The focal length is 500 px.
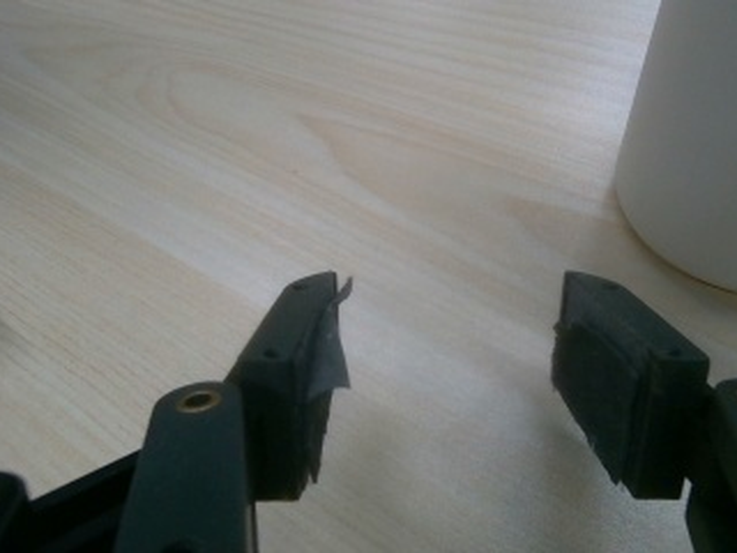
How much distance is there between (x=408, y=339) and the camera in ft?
0.44

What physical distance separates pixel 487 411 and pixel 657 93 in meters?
0.08

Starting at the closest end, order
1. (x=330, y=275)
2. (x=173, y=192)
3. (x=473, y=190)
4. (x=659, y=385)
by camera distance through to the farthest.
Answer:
1. (x=659, y=385)
2. (x=330, y=275)
3. (x=473, y=190)
4. (x=173, y=192)

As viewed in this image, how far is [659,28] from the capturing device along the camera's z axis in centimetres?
10.0

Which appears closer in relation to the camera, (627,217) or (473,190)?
(627,217)

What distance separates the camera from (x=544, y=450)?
0.11 m

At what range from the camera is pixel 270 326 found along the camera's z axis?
79 millimetres

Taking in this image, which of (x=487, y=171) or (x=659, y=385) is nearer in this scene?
(x=659, y=385)

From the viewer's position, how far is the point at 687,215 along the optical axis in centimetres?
11.1

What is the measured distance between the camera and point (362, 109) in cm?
18.5

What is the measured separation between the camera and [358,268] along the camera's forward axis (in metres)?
0.15

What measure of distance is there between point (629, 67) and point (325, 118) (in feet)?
0.37

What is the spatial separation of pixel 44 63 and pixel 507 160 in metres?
0.22

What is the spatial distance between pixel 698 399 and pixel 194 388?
0.224 ft

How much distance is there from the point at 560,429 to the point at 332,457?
0.05 m

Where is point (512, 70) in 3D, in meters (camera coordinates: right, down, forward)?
(0.054, -0.077, 0.183)

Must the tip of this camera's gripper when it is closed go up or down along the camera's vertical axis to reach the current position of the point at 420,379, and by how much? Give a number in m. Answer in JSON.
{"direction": "down", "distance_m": 0.020}

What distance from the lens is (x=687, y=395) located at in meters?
0.07

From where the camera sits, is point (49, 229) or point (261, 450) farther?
point (49, 229)

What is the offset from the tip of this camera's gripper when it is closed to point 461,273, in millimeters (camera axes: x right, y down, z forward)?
(10, -8, 29)

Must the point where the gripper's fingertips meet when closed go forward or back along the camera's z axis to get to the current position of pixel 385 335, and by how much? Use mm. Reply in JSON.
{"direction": "forward", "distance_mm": 24}

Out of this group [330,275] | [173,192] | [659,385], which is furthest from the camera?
[173,192]

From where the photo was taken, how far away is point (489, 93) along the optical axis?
0.18m

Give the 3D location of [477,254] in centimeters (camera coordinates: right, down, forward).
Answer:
(3.2, -0.6, 14.3)

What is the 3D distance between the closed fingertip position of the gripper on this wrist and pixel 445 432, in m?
0.03

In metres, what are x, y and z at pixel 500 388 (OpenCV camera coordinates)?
(0.033, 0.028, 0.122)

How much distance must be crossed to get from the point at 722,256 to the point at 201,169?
163 mm
